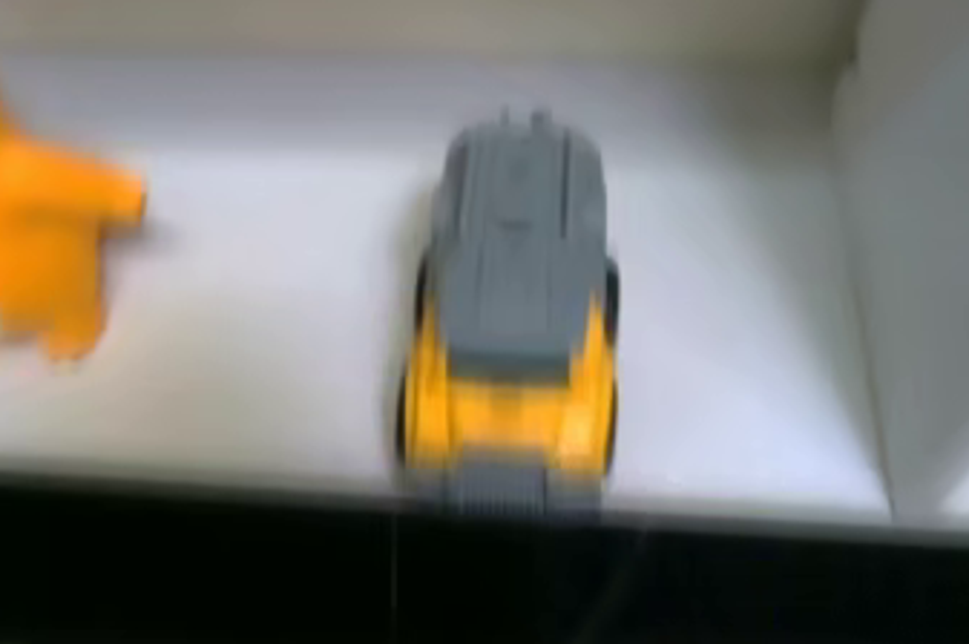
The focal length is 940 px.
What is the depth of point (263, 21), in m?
0.377
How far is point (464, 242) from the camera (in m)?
0.242
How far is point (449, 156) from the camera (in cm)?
26.5
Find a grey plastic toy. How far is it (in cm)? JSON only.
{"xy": [516, 274], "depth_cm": 23.8}
